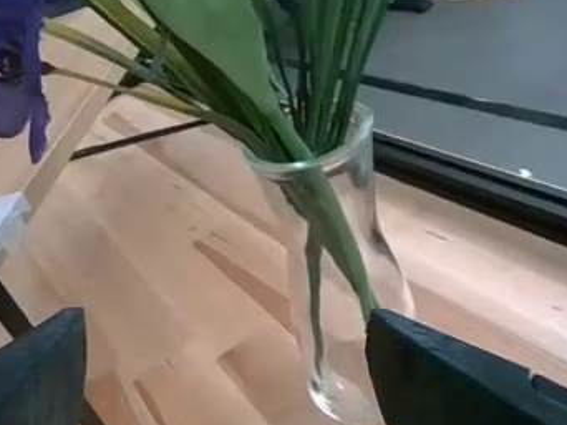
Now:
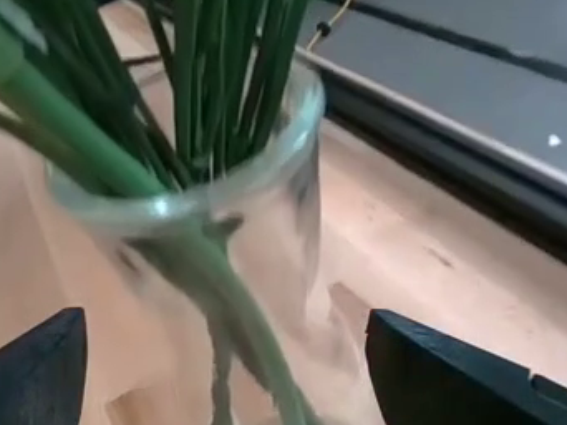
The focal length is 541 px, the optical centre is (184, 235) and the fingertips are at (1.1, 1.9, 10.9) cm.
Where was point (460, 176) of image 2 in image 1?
[449, 183]
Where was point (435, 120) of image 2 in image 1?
[421, 146]
